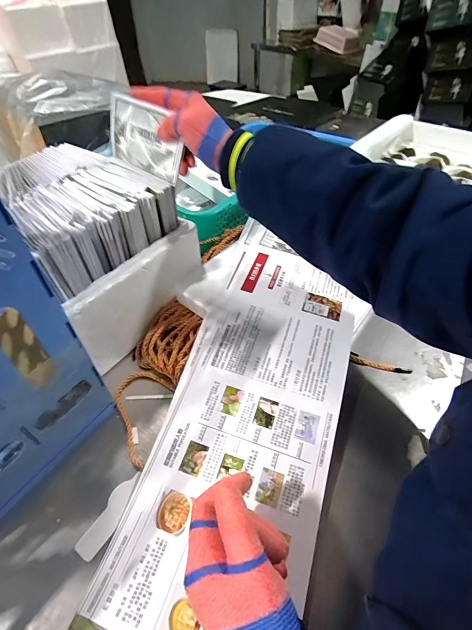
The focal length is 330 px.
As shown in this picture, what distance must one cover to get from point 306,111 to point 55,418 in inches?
47.99

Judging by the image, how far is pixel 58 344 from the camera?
0.299m

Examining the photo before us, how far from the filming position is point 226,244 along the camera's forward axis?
56.0 centimetres

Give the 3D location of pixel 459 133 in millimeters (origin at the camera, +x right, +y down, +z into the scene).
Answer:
(423, -343, 632)

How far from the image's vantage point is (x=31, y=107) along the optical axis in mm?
621

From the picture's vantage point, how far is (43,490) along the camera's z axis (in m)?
0.335

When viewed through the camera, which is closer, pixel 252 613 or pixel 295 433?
pixel 252 613

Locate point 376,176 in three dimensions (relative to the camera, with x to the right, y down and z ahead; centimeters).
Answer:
(13.1, -12.9, 31.1)

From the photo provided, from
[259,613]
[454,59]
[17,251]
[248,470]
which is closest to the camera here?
[259,613]

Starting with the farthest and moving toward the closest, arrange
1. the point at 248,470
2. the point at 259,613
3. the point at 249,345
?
the point at 249,345, the point at 248,470, the point at 259,613

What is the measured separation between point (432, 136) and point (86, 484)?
811mm

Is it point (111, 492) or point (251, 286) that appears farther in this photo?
point (251, 286)

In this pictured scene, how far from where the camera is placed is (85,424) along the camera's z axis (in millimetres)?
363

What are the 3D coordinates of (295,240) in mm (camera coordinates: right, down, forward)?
(67, -84, 377)

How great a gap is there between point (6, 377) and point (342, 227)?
32.3cm

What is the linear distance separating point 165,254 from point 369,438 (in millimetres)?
320

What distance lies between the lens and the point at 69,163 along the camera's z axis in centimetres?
46.1

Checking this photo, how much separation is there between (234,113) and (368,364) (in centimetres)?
95.1

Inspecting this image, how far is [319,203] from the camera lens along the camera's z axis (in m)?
0.326

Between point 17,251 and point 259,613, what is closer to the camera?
point 259,613

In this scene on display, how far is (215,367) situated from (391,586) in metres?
0.240

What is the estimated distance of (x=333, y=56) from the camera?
2.237 metres

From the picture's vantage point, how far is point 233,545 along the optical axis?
8.39 inches
